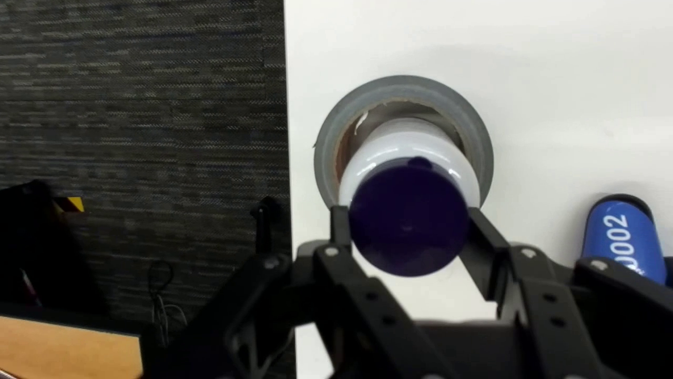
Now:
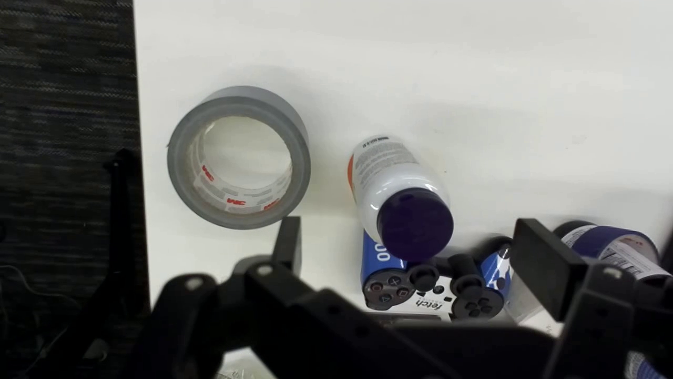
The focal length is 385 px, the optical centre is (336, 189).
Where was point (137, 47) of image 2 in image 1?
[283, 49]
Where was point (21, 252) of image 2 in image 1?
[184, 293]
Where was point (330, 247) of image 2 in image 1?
hidden
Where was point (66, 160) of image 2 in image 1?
[221, 208]
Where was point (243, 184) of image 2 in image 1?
hidden
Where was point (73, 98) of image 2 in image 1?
[228, 153]
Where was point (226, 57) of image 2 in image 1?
[377, 45]
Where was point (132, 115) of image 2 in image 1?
[275, 164]
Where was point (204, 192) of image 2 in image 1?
hidden
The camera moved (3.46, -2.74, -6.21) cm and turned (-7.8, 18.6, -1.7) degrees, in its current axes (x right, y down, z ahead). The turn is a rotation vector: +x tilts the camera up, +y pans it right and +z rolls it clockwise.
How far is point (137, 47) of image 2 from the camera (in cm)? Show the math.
Match in image 1: (283, 49)
Lens distortion: small
Without the rotation = (283, 49) rotated by (7.8, -18.6, 1.7) degrees = (142, -38)
Shift in y = -38 − 47 = -85 px
Pixels from centre = -38 − 189 = -227 px
Depth = (focal length × move down − pixels from centre × move ahead) / shift = (385 × (-2.74) − (-227) × (-6.21)) / (-85) = (-1054.9 − 1409.67) / (-85) = -2464.57 / (-85) = 29.0 cm
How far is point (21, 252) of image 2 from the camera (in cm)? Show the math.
Match in image 1: (184, 293)
Lens distortion: small
Without the rotation = (184, 293) rotated by (7.8, -18.6, 1.7) degrees = (16, 247)
Shift in x = 16 − 21 = -5 px, too small to triangulate
Depth ≈ 115.5 cm
